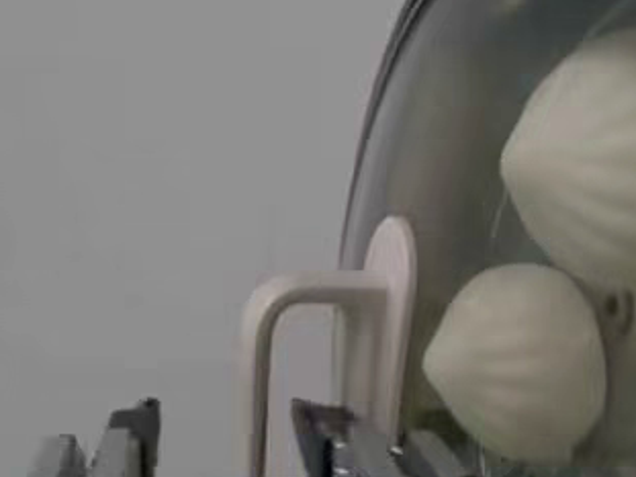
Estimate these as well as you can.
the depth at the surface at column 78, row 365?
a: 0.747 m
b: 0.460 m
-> b
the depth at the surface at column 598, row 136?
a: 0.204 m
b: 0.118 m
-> a
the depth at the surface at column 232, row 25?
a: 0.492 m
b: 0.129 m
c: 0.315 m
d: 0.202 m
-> a
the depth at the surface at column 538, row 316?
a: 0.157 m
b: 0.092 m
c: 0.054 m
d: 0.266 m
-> d
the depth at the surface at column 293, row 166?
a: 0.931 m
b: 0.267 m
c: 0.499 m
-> c
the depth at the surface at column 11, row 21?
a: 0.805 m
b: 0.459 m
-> b
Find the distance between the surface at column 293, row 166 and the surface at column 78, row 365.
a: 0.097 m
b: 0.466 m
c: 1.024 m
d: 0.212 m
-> d
